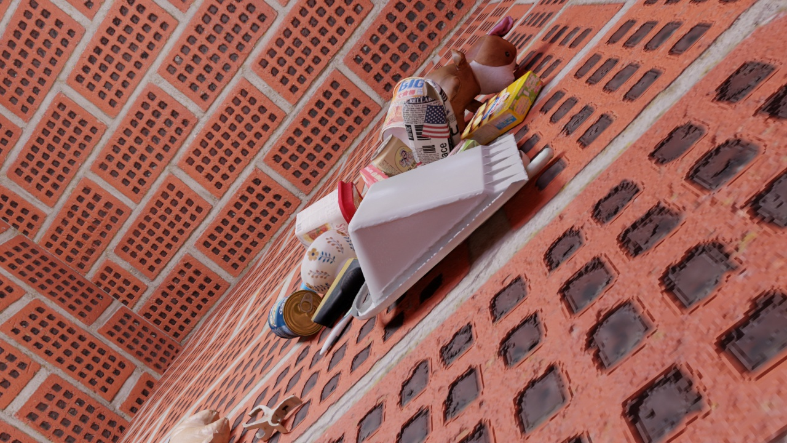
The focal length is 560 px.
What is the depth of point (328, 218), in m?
0.987
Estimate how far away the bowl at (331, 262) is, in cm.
95.5
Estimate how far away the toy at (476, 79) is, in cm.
99.4
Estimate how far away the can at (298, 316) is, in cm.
97.7
